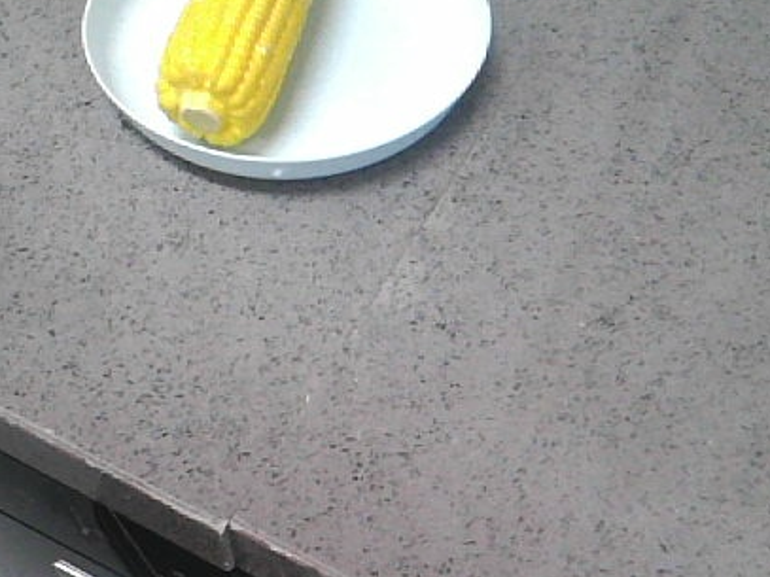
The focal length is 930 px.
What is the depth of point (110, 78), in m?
0.416
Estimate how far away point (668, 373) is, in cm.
35.0
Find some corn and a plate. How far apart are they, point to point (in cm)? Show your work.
Corn: pixel (231, 44), depth ≈ 37.8 cm
Plate: pixel (386, 57), depth ≈ 43.8 cm
Difference across the image ≈ 7.1 cm
Depth difference = 43.8 − 37.8 = 6.0 cm
Straight-line distance = √(difference across the image² + depth difference²) = √(7.1² + 6.0²) = 9.3 cm
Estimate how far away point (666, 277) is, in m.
0.373
